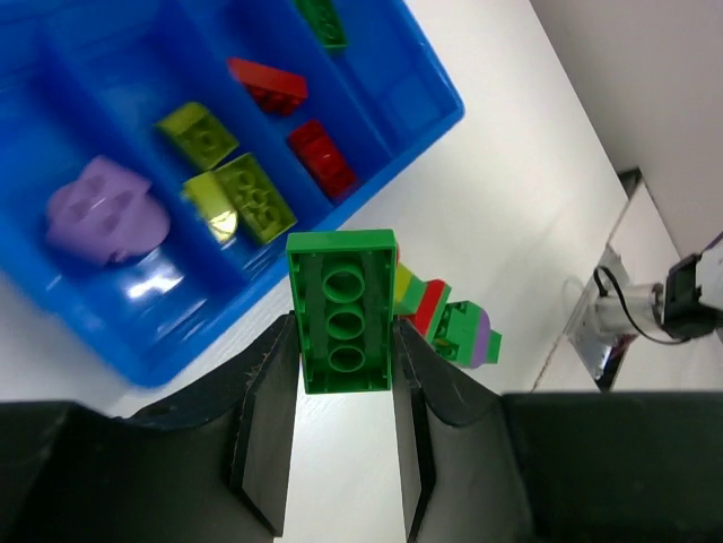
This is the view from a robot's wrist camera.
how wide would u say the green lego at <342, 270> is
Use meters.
0.031m
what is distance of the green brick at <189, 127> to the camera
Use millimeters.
307mm
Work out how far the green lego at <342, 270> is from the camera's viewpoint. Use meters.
0.131m
